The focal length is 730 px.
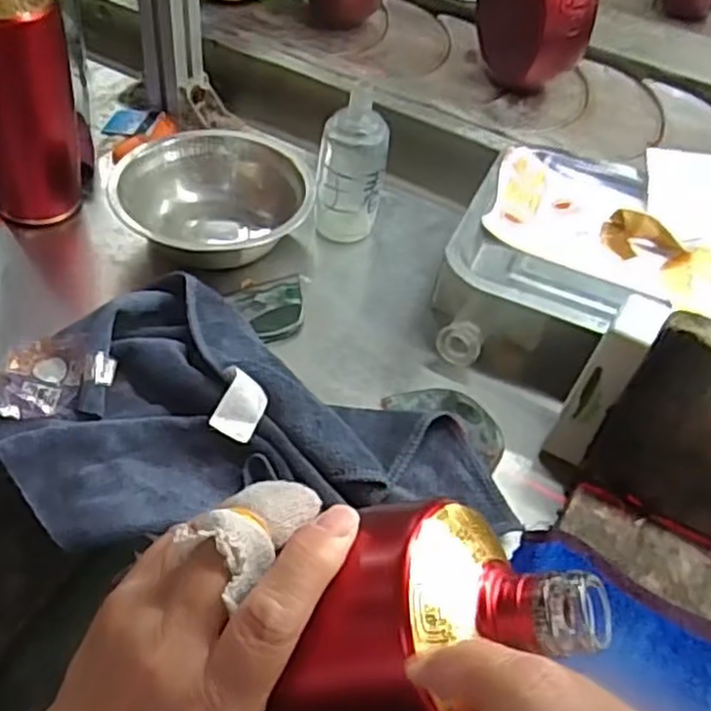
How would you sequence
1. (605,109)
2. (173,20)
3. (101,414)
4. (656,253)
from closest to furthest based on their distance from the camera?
1. (101,414)
2. (656,253)
3. (173,20)
4. (605,109)

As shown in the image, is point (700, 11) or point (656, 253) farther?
point (700, 11)

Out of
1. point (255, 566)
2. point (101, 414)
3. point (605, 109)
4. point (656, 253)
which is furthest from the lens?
point (605, 109)

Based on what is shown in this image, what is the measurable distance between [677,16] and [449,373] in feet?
2.072

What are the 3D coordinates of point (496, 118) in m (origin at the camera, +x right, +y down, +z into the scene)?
(0.131, -0.223, 0.763)

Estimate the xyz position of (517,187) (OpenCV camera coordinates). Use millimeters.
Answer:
(126, -130, 628)

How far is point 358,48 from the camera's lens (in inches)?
33.34

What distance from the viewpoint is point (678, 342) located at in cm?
41.2

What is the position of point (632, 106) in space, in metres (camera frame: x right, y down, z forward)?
(0.269, -0.242, 0.805)

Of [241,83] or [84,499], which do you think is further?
[241,83]

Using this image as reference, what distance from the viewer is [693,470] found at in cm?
43.9

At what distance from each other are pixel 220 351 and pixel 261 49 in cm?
44.5

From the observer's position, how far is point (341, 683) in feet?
0.728

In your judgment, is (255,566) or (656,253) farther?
(656,253)

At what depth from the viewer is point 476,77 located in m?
0.834

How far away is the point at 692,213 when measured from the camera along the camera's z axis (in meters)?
0.647

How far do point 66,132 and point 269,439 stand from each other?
32.4 cm

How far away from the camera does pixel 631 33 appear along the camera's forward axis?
0.902m

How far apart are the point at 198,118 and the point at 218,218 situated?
0.483ft

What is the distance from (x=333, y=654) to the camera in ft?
0.726

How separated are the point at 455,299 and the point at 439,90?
295 millimetres

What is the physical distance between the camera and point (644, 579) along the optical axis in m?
0.426

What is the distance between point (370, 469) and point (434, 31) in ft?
2.010
